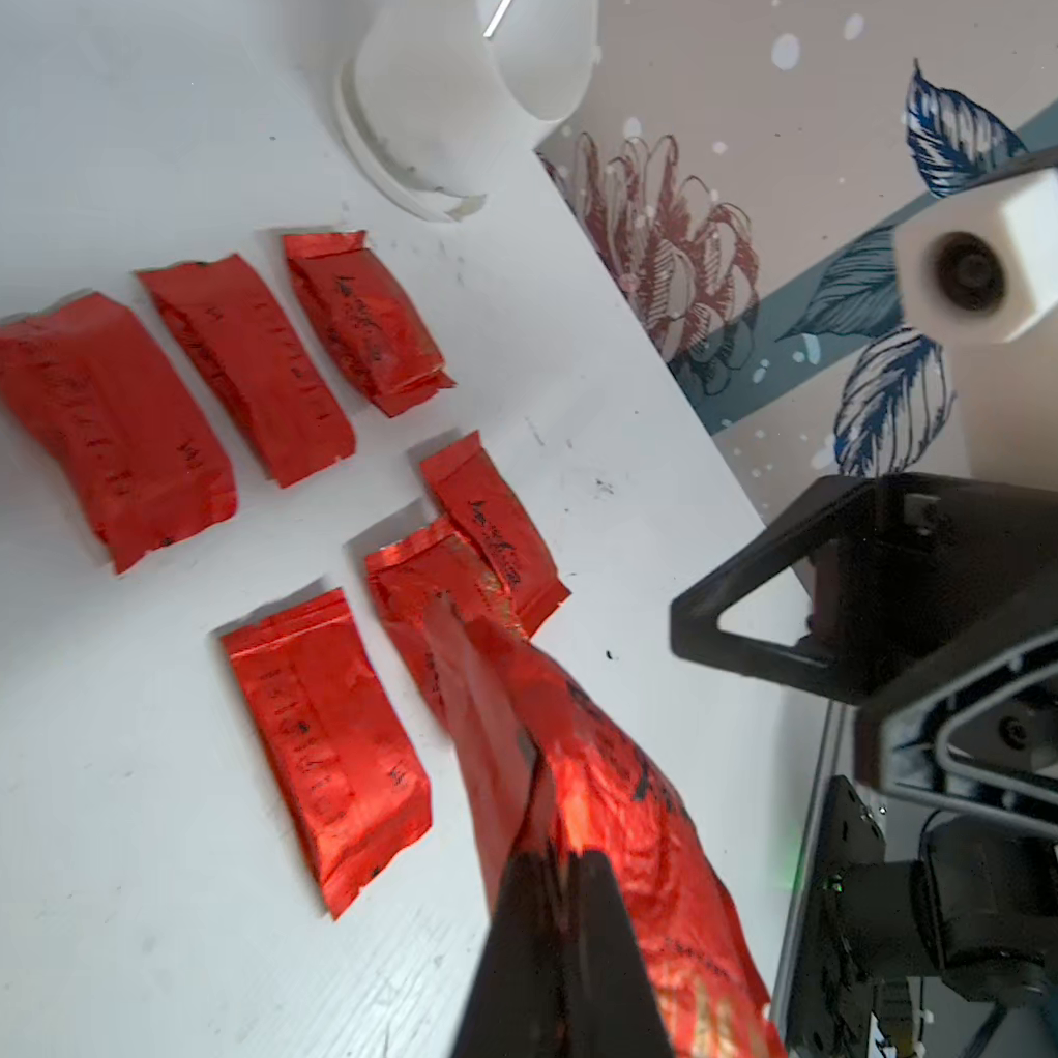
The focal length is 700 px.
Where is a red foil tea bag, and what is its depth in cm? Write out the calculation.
Location: (341, 753)
Endpoints: (283, 612), (385, 864)
Apparent size = √((385 − 283)² + (864 − 612)²) = 272 px
Actual size ≈ 10.4 cm
Distance = focal length × actual size / apparent size = 700 × 10.4 / 272 = 26.8 cm
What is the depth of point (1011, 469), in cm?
19.7
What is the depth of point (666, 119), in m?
0.631
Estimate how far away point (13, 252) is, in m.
0.272
